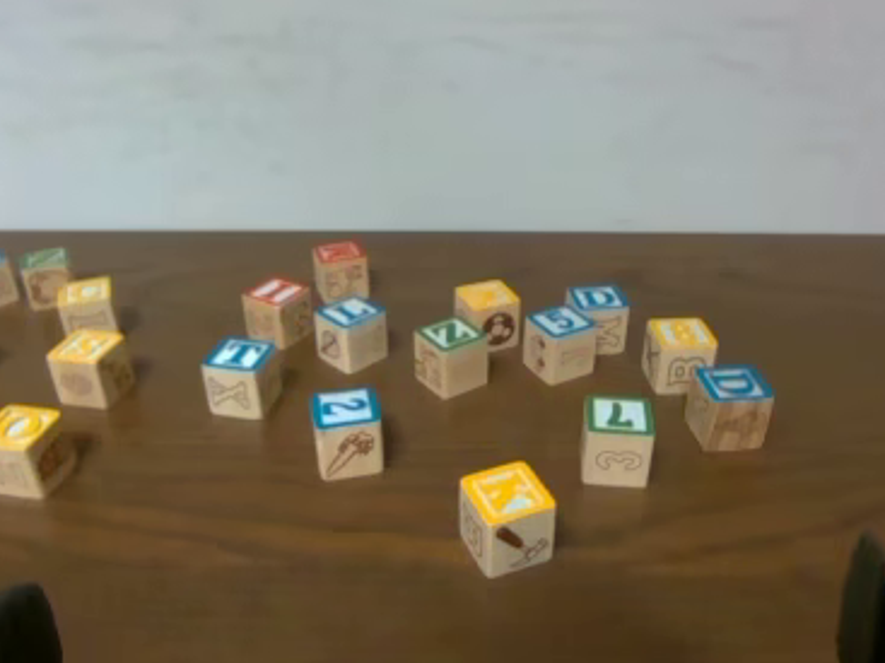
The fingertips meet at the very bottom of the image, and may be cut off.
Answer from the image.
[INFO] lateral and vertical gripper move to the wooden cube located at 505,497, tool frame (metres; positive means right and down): 0.024, 0.103
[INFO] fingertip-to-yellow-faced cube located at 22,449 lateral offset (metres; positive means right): -0.184
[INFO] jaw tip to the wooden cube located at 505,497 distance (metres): 0.216
